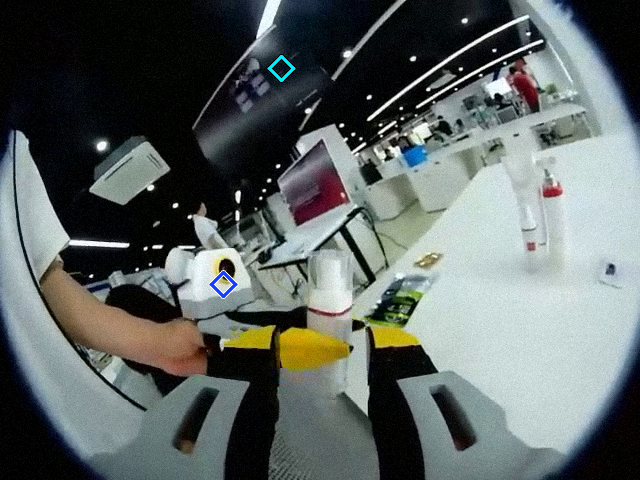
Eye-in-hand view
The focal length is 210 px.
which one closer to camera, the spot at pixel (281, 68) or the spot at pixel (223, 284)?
The spot at pixel (223, 284)
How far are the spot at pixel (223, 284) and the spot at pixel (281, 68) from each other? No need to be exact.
~650 mm
